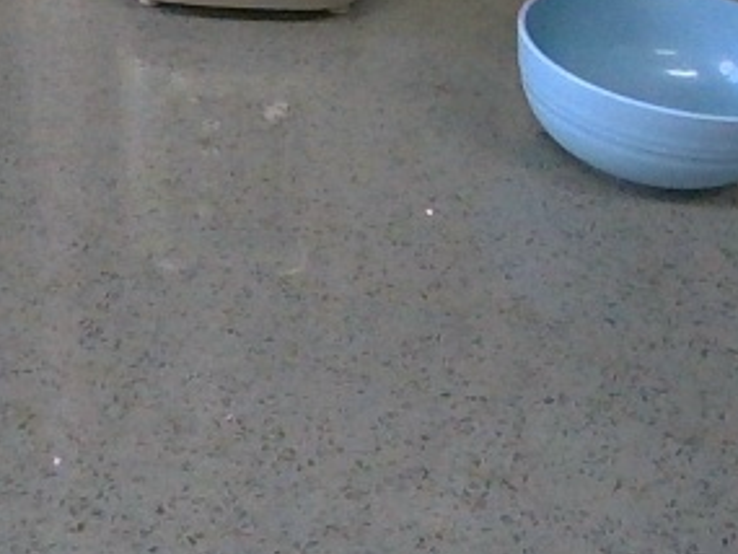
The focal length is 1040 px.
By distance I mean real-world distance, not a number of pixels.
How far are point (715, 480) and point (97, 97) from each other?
314 mm

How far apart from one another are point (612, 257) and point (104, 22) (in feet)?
0.98

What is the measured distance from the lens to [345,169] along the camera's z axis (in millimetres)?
458

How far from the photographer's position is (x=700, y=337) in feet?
1.31

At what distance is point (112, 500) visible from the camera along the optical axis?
1.004 ft

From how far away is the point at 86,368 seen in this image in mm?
346

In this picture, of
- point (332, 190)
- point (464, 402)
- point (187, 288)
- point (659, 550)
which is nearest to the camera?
point (659, 550)

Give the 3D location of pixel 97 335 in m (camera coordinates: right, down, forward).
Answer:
(-0.096, 0.021, 0.359)

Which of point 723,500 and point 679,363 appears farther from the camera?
point 679,363

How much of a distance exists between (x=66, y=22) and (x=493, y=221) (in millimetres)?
268

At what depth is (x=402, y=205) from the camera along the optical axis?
441mm

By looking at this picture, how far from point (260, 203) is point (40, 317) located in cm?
11.0

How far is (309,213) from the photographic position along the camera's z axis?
430 mm

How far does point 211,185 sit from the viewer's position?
0.44 metres

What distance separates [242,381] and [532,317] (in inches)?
4.46

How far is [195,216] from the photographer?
0.42 m

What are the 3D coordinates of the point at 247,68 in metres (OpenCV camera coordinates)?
(-0.062, -0.107, 0.523)

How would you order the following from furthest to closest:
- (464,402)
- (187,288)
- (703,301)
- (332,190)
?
(332,190) → (703,301) → (187,288) → (464,402)

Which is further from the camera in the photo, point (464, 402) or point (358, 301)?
point (358, 301)

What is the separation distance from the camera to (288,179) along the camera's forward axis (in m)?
0.45

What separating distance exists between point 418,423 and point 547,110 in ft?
0.57

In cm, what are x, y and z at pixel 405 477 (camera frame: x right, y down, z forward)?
(1.0, 6.1, 32.9)

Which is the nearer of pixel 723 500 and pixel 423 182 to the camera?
pixel 723 500
